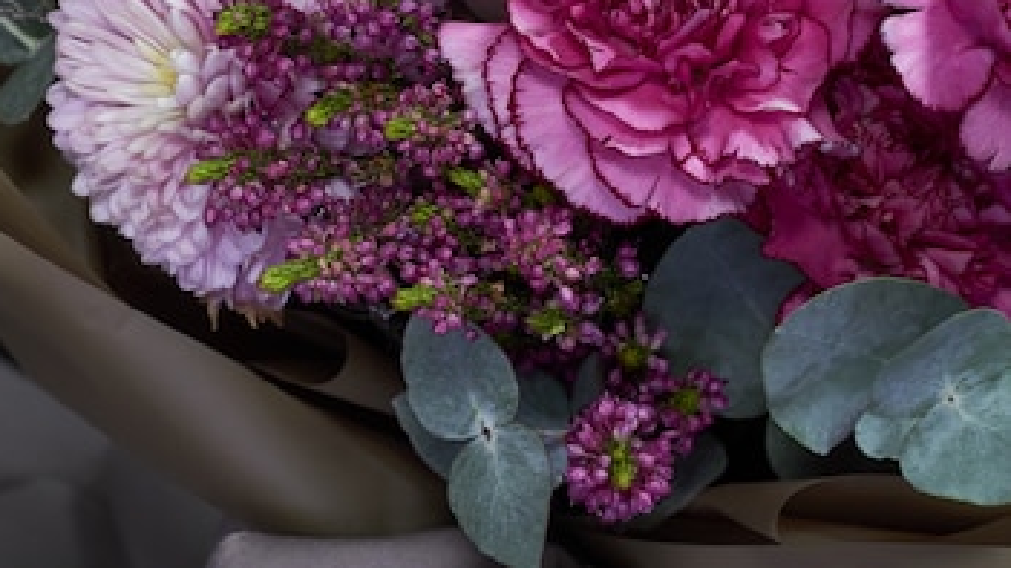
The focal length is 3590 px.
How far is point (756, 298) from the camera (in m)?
0.632
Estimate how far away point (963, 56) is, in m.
0.578
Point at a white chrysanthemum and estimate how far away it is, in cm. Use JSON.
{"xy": [177, 70], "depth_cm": 62.7}
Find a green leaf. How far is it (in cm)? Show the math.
Position in the image: (845, 353)
Edge pixels: (773, 419), (923, 284)
Size in the image = sqrt((923 - 773)^2 + (419 - 284)^2) = 202 px
Real size ≈ 3.4 cm
Distance = focal length * real size / size in the image = 3590 * 3.4 / 202 = 60.4 cm
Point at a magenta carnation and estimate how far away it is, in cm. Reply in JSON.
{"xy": [661, 15], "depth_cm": 59.3}
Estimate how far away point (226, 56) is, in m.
0.621
